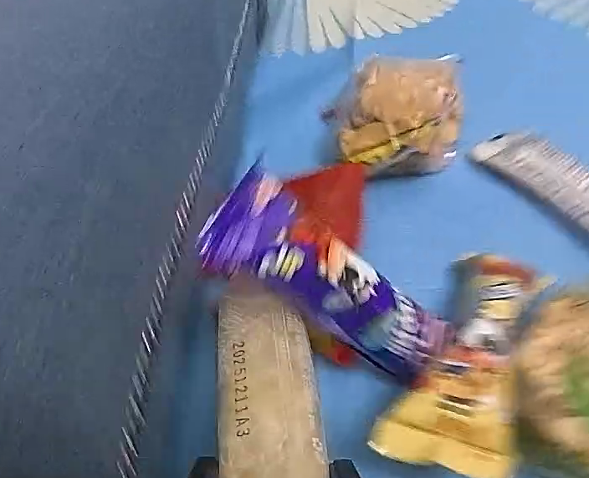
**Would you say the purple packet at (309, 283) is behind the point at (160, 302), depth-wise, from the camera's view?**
No

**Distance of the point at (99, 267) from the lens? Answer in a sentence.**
From the viewpoint of this photo, the point at (99, 267) is 17.2 cm away.

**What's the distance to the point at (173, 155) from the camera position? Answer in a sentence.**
The distance between the camera and the point at (173, 155) comes out to 24.2 cm.

